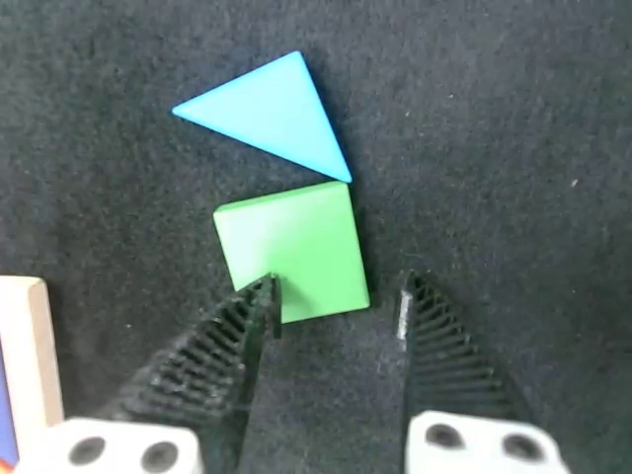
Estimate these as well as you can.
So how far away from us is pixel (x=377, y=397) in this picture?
13.8 cm, roughly.

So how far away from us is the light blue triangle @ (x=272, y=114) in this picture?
10.9 cm, roughly.

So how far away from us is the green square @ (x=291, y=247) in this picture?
11.8 cm, roughly.

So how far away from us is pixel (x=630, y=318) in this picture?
13.2 cm, roughly.

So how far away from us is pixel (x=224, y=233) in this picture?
11.7 cm, roughly.

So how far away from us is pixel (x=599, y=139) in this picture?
11.9 cm, roughly.

